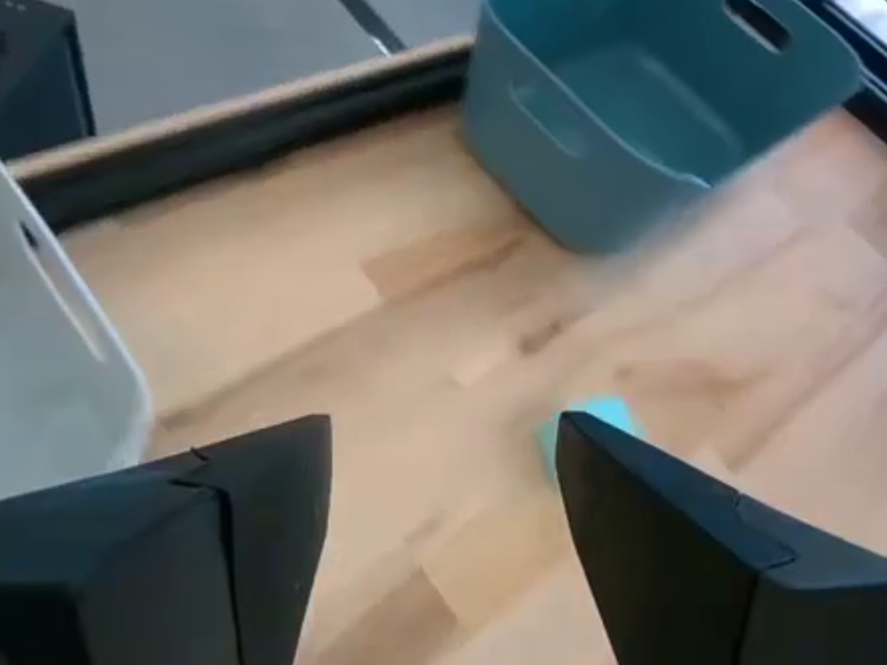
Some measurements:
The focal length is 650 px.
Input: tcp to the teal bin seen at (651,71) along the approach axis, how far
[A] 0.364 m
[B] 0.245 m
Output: [A]
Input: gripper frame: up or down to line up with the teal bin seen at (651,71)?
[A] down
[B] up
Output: [B]
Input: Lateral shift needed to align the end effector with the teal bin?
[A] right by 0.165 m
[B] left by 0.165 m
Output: [A]
